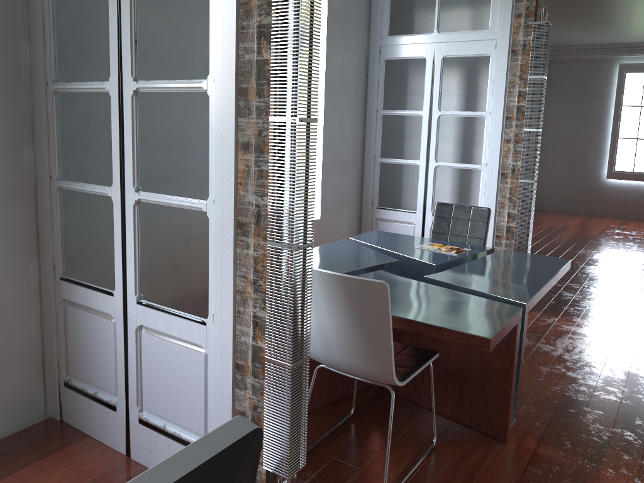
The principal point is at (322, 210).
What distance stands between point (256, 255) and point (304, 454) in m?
0.72

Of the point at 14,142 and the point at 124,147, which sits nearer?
the point at 124,147

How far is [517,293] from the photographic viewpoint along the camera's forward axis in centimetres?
283

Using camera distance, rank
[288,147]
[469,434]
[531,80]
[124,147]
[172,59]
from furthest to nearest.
[531,80]
[469,434]
[124,147]
[172,59]
[288,147]

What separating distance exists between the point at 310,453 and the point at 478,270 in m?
1.42

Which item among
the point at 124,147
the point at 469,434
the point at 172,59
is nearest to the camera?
the point at 172,59

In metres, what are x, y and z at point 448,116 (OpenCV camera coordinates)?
(1.15, -0.85, 5.05)

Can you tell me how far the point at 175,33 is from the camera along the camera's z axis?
202 cm

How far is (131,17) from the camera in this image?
6.98 ft

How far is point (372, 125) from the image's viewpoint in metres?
5.07

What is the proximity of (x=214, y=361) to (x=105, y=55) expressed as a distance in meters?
1.29

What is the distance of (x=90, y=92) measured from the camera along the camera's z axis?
2337mm

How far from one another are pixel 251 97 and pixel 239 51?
0.15 m

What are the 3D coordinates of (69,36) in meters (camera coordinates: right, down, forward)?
(-1.08, -0.74, 2.37)

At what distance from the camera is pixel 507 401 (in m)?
2.63

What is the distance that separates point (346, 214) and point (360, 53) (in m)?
1.43

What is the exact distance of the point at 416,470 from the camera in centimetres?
242

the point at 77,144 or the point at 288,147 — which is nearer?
the point at 288,147

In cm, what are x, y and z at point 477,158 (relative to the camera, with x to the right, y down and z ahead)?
(138, -46, 494)

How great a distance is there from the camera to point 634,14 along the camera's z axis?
7.14m

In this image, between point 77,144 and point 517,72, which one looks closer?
point 77,144

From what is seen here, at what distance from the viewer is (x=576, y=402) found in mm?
3087

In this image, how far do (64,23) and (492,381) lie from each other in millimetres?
2531
